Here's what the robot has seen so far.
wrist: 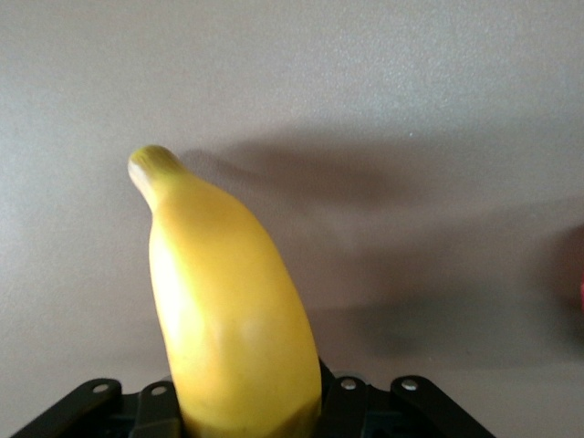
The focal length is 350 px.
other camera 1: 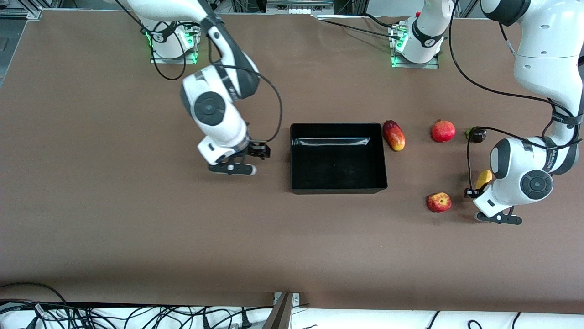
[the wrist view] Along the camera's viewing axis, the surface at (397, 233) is 0.140 m out.
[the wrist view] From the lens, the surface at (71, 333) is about 0.180 m away.
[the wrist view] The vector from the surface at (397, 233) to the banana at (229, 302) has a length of 0.079 m.
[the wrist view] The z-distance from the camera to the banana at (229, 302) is 0.089 m.
